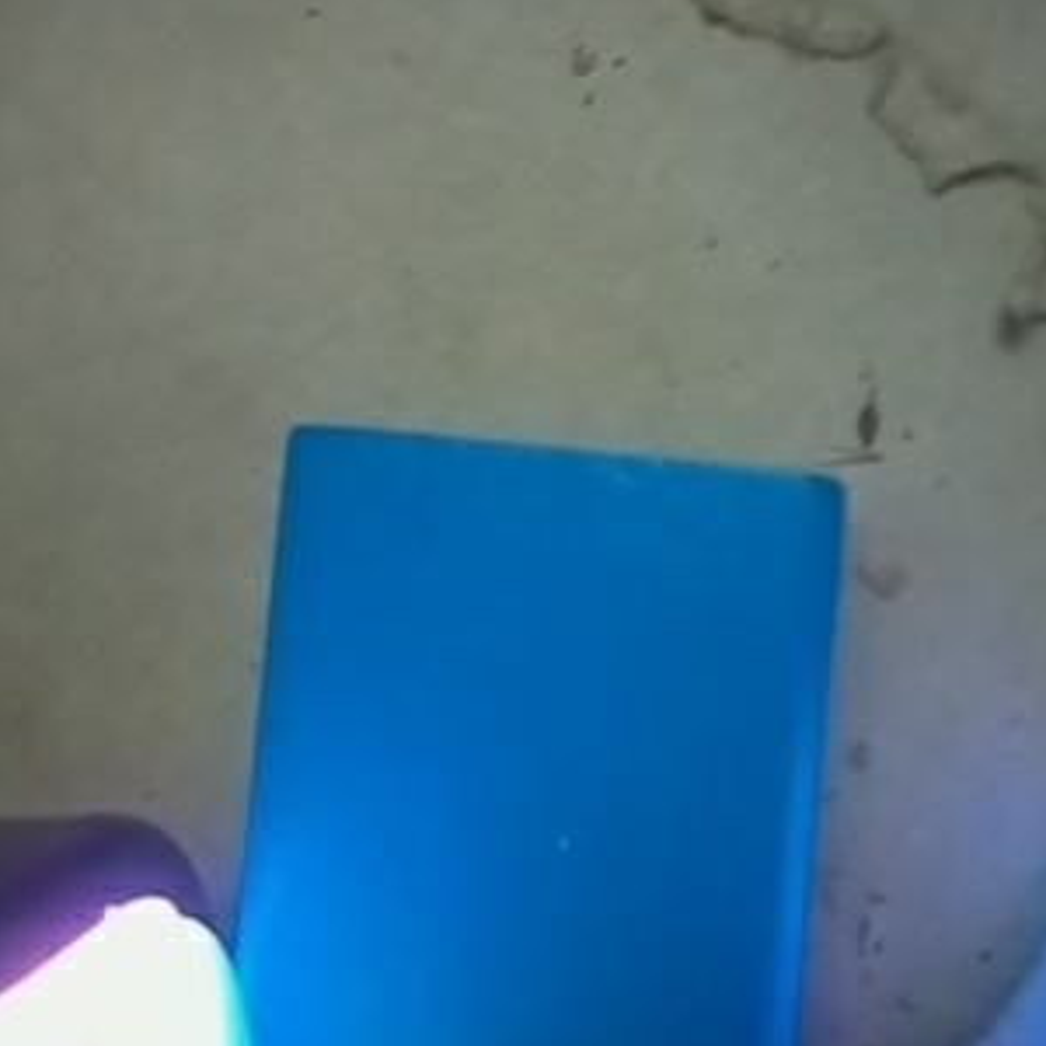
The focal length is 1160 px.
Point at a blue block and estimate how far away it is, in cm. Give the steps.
Pixel: (549, 660)
Edge pixels: (249, 859), (808, 914)
Size in the image = sqrt((808 - 249)**2 + (914 - 859)**2) = 562 px
Real size ~ 3.1 cm
Distance from the camera = focal length * real size / size in the image = 1160 * 3.1 / 562 = 6.4 cm
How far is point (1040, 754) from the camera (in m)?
0.068
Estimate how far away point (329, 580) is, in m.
0.065
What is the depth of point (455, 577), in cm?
6.4
